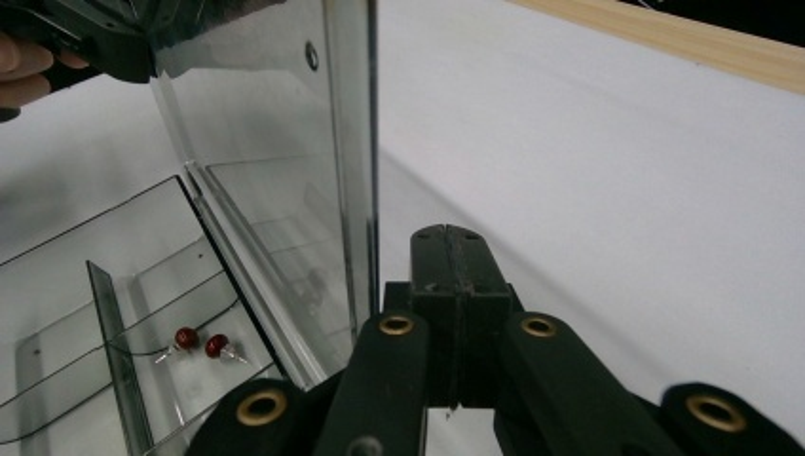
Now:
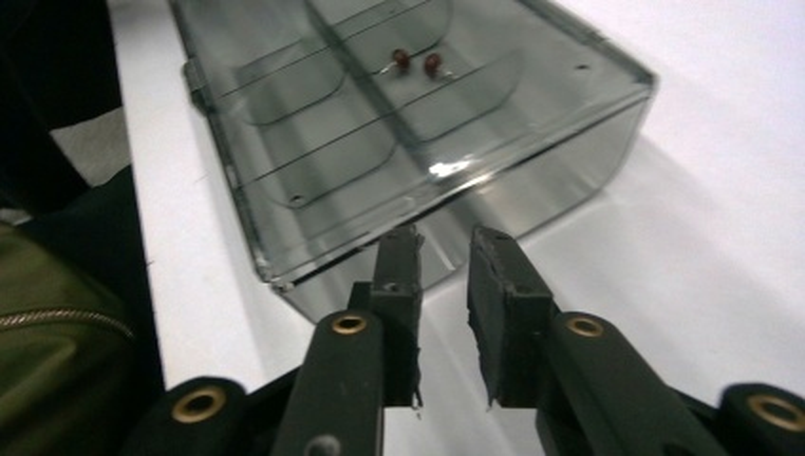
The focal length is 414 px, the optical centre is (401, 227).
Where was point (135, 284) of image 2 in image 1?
out of view
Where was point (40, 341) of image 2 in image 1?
out of view
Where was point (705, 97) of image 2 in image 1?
hidden
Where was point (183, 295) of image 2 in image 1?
out of view
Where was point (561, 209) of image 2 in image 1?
out of view
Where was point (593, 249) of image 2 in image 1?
out of view
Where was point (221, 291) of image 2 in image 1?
out of view
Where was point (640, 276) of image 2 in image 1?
out of view
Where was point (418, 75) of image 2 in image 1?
[210, 345]
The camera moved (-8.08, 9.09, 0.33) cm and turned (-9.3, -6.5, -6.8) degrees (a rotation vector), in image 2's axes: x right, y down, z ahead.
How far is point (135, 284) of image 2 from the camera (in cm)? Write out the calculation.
In image 1: out of view, so can't triangulate
Depth by eye ≈ 25.1 cm
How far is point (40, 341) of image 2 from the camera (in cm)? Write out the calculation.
In image 1: out of view, so can't triangulate
Depth by eye ≈ 18.0 cm
